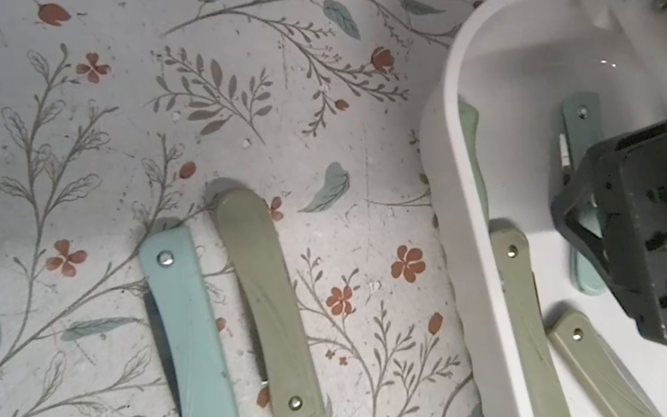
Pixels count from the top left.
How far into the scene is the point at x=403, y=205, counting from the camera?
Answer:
around 10.8 in
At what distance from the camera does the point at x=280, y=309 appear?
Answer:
around 9.8 in
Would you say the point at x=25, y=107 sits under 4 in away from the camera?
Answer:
no
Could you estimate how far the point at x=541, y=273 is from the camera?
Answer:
around 11.1 in
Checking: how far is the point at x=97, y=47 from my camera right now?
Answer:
around 10.2 in
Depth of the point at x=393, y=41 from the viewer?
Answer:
around 11.2 in
